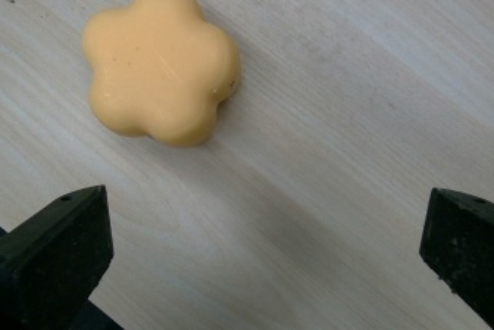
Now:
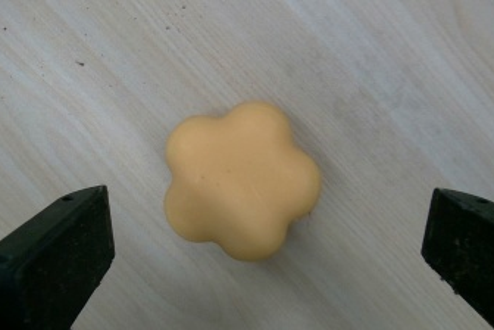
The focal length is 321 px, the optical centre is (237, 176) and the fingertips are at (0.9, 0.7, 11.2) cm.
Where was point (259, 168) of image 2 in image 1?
[165, 40]
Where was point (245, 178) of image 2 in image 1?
[154, 52]
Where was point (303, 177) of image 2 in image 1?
[209, 41]
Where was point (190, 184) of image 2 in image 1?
[104, 69]
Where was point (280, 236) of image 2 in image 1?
[199, 106]
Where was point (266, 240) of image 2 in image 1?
[185, 112]
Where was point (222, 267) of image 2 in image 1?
[171, 173]
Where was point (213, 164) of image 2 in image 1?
[122, 44]
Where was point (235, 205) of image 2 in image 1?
[149, 80]
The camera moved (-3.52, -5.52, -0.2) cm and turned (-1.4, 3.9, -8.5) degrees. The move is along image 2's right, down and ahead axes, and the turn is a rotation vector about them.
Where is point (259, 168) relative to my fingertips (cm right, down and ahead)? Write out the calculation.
Same point in image 1: (165, 40)
Lens distortion: small
With the camera's turn undone = (165, 40) rotated by (1.4, -3.9, 8.5) degrees = (163, 17)
Shift in y = 17 − 168 = -151 px
Pixels from centre = 17 − 176 = -159 px
Depth = (focal length × move down − pixels from centre × move ahead) / shift = (321 × (-5.52) − (-159) × (-0.2)) / (-151) = (-1771.92 − 31.8) / (-151) = -1803.72 / (-151) = 11.9 cm
Right of the camera = (x − centre x) × depth / focal length = (259 − 237) × 11.9 / 321 = 0.8 cm
Down from the camera = (y − centre y) × depth / focal length = (168 − 176) × 11.9 / 321 = -0.3 cm
From the fingertips = (right, down, depth) − fingertips = (0.8, -0.3, 11.9) − (0.9, 0.7, 11.2) = (-0.1, -1.0, 0.7) cm
Between the fingers? maybe
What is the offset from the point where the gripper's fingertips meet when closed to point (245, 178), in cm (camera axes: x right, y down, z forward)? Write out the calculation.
Same point in image 1: (154, 52)
Lens distortion: small
With the camera's turn undone = (154, 52) rotated by (1.4, -3.9, 8.5) degrees = (150, 28)
Shift in y = 28 − 178 = -150 px
Pixels from centre = 28 − 176 = -148 px
Depth = (focal length × move down − pixels from centre × move ahead) / shift = (321 × (-5.52) − (-148) × (-0.2)) / (-150) = (-1771.92 − 29.6) / (-150) = -1801.52 / (-150) = 12.0 cm
Right of the camera = (x − centre x) × depth / focal length = (245 − 237) × 12.0 / 321 = 0.3 cm
Down from the camera = (y − centre y) × depth / focal length = (178 − 176) × 12.0 / 321 = 0.1 cm
From the fingertips = (right, down, depth) − fingertips = (0.3, 0.1, 12.0) − (0.9, 0.7, 11.2) = (-0.6, -0.6, 0.8) cm
Between the fingers? maybe
